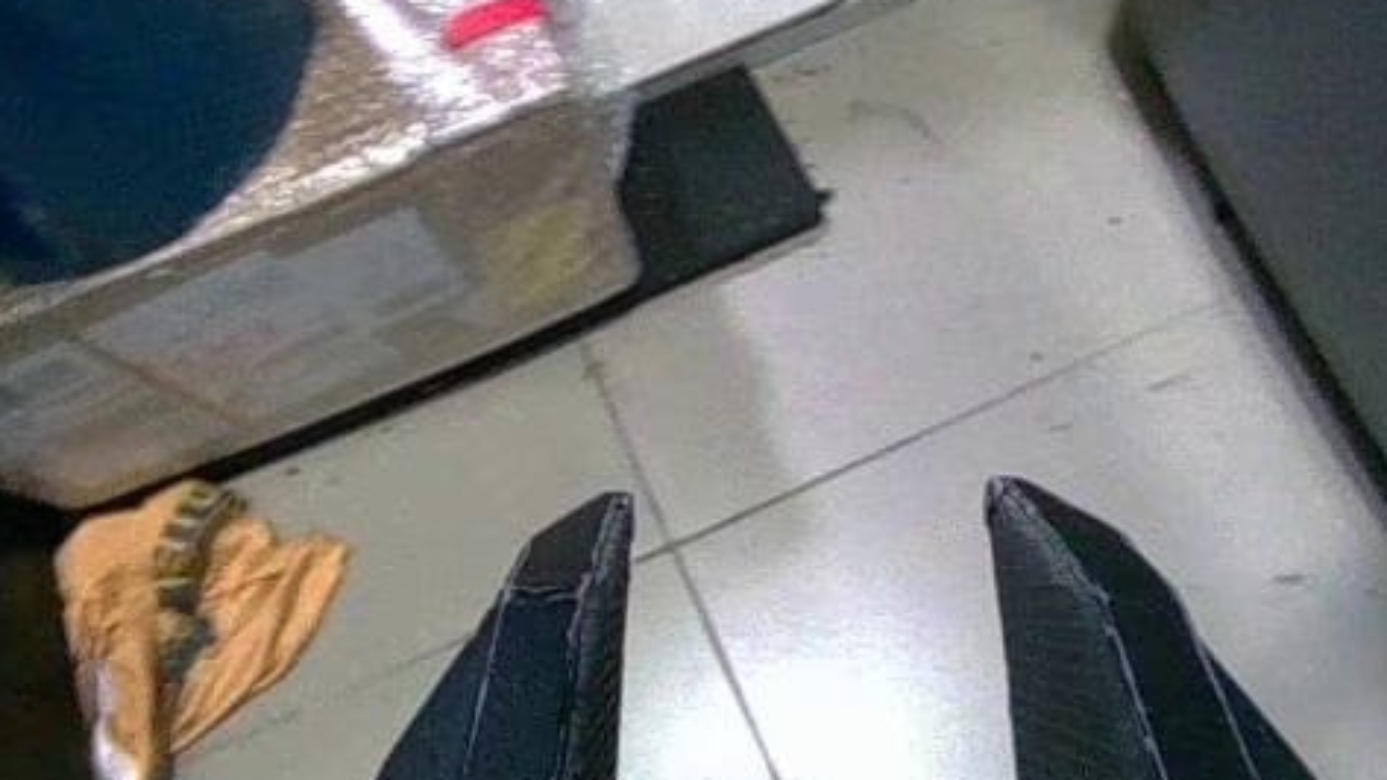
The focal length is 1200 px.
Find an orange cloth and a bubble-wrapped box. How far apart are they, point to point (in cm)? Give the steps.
Orange cloth: pixel (192, 605), depth: about 71.7 cm
Bubble-wrapped box: pixel (426, 218), depth: about 56.9 cm
Offset in the image plane: about 27.3 cm
Depth offset = 71.7 - 56.9 = 14.8 cm
Distance = sqrt(offset in the image plane^2 + depth offset^2) = sqrt(27.3^2 + 14.8^2) = 31.1 cm
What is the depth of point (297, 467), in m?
0.763
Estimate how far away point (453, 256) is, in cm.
60.7
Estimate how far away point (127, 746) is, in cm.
67.3
